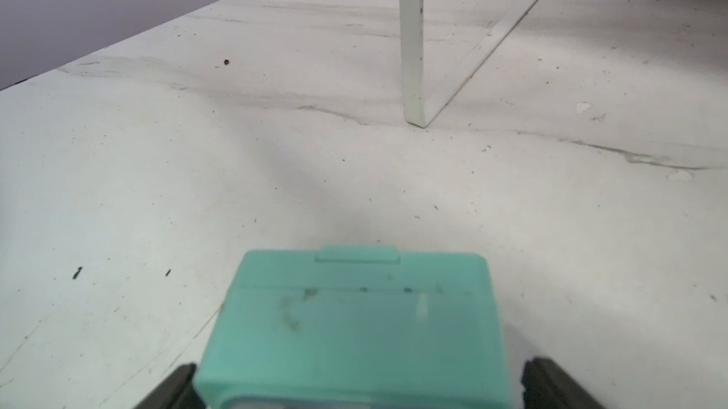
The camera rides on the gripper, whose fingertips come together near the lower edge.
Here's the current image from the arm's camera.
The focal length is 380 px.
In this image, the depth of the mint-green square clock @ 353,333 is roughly 7.4 centimeters.
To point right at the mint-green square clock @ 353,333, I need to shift 0.2 centimeters left and 2.7 centimeters up.
